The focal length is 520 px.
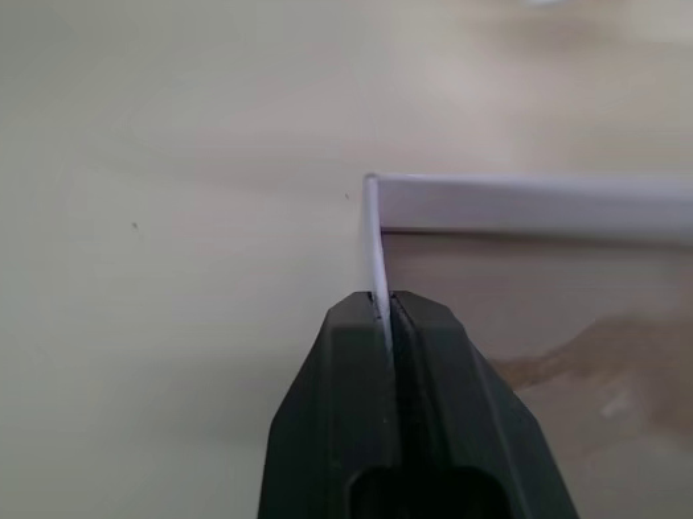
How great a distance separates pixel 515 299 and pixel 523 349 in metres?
0.011

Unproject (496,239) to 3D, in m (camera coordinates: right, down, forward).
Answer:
(0.034, -0.005, 0.121)

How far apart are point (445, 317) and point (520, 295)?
4.2 cm

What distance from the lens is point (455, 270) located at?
0.377 feet

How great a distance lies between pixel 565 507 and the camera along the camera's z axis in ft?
0.184

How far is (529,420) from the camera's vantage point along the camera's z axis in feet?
0.207

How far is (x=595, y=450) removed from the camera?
0.098m

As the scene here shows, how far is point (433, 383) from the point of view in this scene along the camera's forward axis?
0.213ft

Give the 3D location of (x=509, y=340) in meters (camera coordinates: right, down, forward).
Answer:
(0.034, 0.017, 0.108)

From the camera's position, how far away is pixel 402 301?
0.284 ft

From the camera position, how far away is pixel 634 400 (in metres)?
0.104

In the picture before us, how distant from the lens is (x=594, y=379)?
0.346 feet

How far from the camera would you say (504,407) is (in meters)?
0.063

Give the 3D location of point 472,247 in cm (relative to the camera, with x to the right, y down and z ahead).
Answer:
(2.8, -0.3, 11.9)

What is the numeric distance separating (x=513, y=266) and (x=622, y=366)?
0.099ft

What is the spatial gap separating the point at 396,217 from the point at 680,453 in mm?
73
